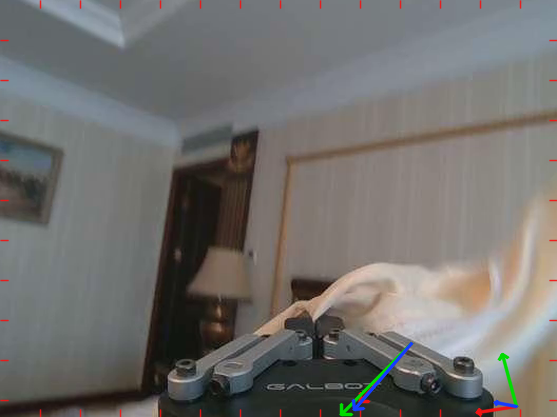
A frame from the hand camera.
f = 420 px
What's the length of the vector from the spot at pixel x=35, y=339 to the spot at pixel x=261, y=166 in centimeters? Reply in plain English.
211 cm or so.
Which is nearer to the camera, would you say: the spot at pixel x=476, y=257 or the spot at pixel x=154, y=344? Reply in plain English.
It looks like the spot at pixel x=476, y=257 is nearer.
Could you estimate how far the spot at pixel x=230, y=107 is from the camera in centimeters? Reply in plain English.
Depth: 339 cm.
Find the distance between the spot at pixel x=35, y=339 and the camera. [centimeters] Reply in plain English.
Depth: 305 cm.
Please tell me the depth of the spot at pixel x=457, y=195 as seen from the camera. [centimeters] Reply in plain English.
Approximately 196 cm.
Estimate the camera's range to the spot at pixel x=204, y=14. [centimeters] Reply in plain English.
The depth is 224 cm.
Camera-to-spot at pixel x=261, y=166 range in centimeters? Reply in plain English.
303 cm or so.
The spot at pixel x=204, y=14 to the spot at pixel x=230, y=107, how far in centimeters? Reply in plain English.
They're about 117 cm apart.
